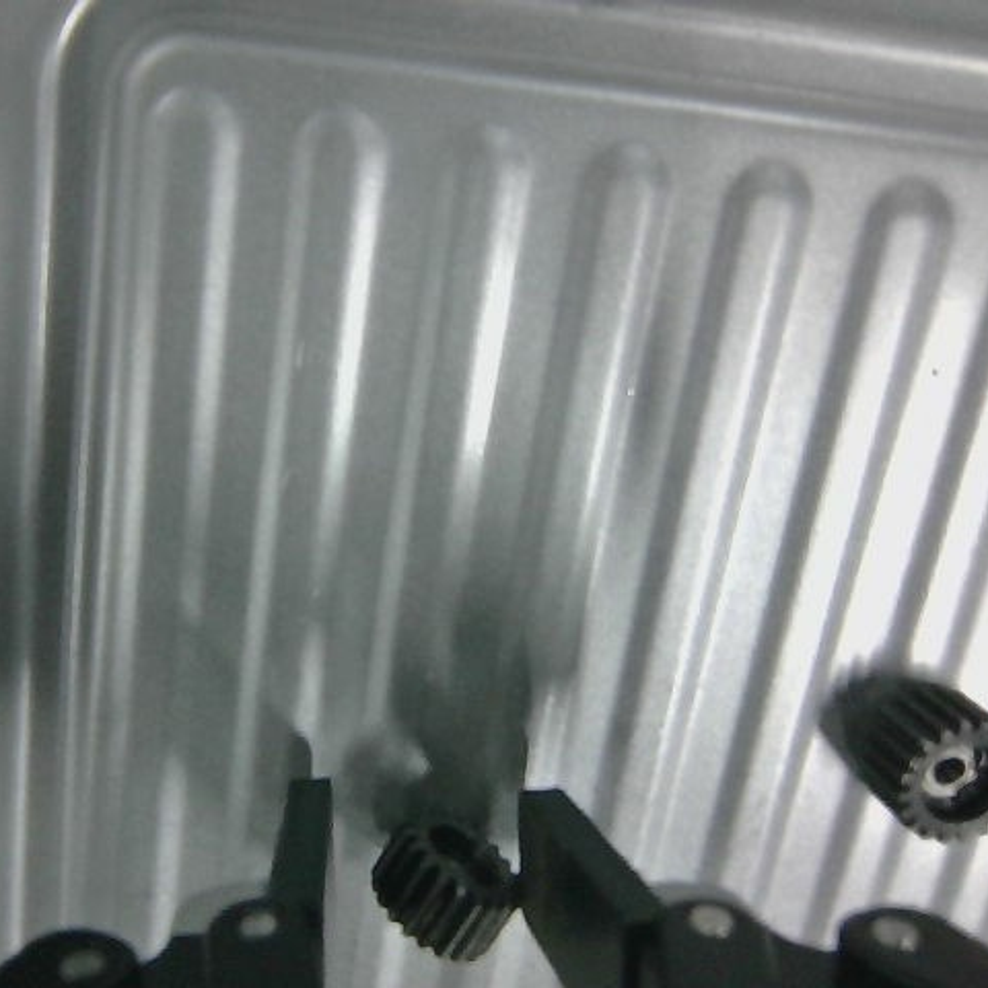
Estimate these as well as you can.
Prompt: How wide do my fingers need to spread to hold the black bearing gear (millimeters)? Answer in a sentence.
Response: The real-world width of the black bearing gear is close to 21mm.

Prompt: What's the distance from my viewpoint to the black bearing gear (millimeters)? Answer in a sentence.
Response: Looking through the camera, the black bearing gear is about 142mm away.

